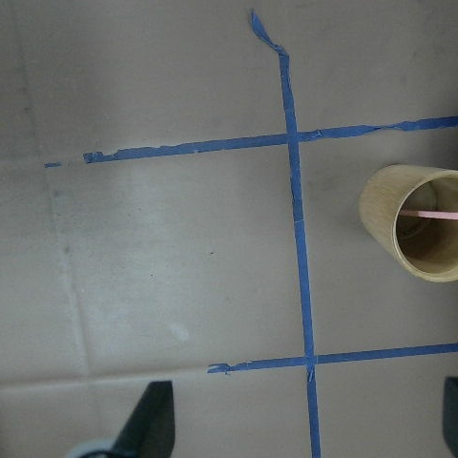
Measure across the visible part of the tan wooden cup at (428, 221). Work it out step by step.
Real span ≈ 8.3 cm
Edges: (420, 277), (436, 168)
Apparent span = sqrt((436 - 420)^2 + (277 - 168)^2) = 110 px
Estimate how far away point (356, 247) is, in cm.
45.8
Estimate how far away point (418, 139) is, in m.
0.437
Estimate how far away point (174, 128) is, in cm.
43.4
